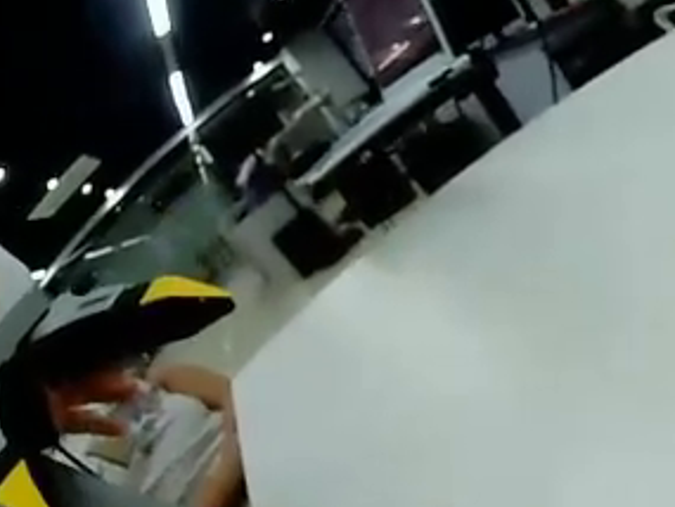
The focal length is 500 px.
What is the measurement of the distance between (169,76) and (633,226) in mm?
4708

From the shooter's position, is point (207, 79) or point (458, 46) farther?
point (207, 79)

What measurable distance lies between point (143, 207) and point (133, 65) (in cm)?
170.6

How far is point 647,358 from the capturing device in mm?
169

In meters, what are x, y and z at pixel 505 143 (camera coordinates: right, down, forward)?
(0.198, -0.142, 0.587)

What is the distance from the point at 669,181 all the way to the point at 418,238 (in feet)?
0.829

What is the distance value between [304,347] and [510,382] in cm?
25.9

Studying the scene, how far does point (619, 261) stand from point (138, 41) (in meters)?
4.123

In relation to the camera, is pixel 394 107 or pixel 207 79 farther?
pixel 207 79

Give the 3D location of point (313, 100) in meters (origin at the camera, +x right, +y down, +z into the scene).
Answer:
(-0.237, -1.227, 3.921)

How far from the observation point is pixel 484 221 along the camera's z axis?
411 mm

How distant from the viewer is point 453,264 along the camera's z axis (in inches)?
14.83

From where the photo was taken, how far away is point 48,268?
4.862 meters

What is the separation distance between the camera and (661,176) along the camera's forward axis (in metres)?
0.282

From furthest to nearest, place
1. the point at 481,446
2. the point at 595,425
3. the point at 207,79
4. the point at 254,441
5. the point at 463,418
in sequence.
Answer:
the point at 207,79
the point at 254,441
the point at 463,418
the point at 481,446
the point at 595,425

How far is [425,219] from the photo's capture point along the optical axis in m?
0.526

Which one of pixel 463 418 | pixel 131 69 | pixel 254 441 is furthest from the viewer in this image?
pixel 131 69

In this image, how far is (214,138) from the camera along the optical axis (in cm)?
328.8

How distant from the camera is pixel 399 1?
0.655 m

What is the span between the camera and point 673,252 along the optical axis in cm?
21.2

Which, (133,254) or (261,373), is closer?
(261,373)

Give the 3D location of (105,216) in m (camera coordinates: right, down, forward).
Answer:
(-2.493, -0.502, 4.973)

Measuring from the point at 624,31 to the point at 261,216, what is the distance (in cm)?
264.6
